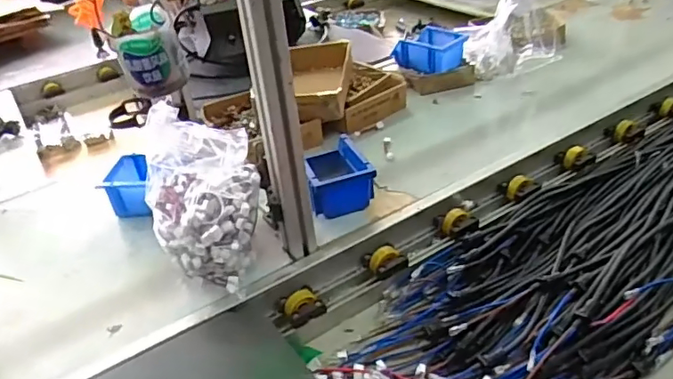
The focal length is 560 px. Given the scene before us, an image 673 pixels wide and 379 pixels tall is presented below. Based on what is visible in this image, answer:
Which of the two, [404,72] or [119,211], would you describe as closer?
[119,211]

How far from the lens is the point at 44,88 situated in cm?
153.3

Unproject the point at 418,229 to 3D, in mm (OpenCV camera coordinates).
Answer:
(132, 64, 898)

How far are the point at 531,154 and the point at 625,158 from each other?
175 millimetres

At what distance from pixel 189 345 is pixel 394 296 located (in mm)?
297

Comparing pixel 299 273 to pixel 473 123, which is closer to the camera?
pixel 299 273

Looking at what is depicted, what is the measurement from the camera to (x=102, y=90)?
1.581m

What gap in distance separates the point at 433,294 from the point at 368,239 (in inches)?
5.03

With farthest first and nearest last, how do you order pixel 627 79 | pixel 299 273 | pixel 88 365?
pixel 627 79
pixel 299 273
pixel 88 365

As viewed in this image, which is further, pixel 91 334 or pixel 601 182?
pixel 601 182

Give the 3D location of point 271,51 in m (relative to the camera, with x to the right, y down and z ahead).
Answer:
(-0.076, -0.161, 0.648)

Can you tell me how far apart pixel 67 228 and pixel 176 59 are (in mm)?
544

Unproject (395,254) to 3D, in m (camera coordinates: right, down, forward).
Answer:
(0.089, 0.097, 0.836)

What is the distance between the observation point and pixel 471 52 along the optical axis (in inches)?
51.07

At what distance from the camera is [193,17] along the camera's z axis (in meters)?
1.363

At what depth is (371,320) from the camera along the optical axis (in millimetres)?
798

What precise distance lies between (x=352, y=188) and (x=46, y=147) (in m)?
0.836

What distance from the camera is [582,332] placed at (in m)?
0.698

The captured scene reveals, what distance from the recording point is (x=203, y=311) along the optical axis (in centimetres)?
74.9

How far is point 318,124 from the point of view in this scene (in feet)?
3.459

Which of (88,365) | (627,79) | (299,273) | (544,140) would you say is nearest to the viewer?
(88,365)

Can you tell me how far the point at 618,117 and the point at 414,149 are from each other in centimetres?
41.6

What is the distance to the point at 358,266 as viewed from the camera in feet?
2.785
